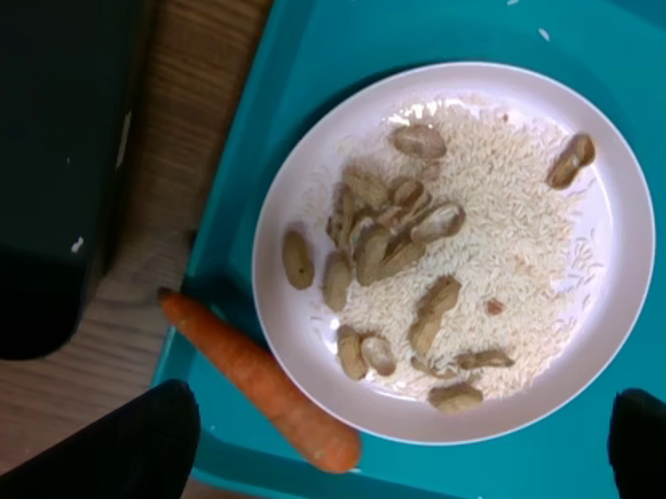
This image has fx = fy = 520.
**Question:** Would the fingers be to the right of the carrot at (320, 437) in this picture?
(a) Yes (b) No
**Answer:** (a)

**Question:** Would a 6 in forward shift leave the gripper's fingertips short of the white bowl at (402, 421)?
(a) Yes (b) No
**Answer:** (b)

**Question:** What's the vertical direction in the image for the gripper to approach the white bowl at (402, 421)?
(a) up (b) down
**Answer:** (b)

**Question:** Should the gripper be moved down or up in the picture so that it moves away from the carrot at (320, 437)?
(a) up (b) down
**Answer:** (a)

